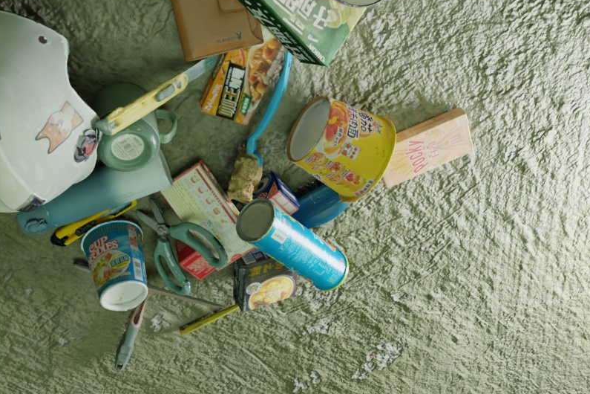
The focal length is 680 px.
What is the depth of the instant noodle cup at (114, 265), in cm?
103.2
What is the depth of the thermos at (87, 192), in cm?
97.9
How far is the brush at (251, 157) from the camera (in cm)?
99.1
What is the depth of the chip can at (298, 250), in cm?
104.3
